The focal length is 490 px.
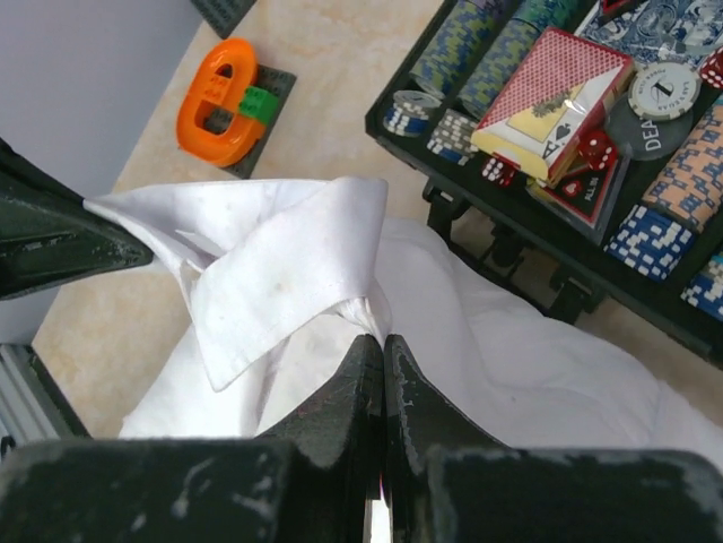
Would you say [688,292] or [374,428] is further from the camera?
[688,292]

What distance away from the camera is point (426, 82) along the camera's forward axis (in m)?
0.382

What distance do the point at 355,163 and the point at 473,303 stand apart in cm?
22.6

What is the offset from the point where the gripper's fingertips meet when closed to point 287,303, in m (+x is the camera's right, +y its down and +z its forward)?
(-0.031, -0.011, 0.018)

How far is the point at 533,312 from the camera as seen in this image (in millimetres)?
309

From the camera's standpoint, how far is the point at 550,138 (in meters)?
0.309

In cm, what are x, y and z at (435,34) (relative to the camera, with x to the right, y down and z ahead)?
(6.2, -19.6, 40.2)

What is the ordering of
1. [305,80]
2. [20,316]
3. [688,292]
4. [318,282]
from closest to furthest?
1. [318,282]
2. [688,292]
3. [305,80]
4. [20,316]

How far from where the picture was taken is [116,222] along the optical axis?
0.260 meters

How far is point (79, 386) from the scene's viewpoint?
639mm

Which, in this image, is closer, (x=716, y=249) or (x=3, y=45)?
(x=716, y=249)

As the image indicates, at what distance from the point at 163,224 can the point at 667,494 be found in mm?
258

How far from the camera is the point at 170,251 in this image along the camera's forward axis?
0.756 feet

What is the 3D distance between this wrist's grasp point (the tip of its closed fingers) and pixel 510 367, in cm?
16.2

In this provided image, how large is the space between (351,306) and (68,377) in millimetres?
643

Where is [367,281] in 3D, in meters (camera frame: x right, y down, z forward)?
(0.002, 0.003, 0.153)

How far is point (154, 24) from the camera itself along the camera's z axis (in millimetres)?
675

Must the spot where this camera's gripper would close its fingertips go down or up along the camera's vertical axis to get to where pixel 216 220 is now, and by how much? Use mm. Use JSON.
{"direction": "up", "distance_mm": 46}

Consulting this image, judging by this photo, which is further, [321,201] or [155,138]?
[155,138]

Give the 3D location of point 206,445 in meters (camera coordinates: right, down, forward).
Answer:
(-0.011, 0.012, 0.035)

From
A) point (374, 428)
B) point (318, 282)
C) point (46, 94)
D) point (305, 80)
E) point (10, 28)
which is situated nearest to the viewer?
point (374, 428)

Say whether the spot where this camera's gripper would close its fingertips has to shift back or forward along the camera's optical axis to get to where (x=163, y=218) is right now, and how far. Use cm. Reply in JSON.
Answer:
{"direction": "forward", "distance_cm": 10.7}

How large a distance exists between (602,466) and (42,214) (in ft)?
0.920

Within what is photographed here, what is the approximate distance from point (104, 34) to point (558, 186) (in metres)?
0.611

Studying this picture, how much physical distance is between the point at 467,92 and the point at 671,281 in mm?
189

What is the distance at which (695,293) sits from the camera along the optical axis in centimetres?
26.1

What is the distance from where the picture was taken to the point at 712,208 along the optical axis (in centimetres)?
26.5
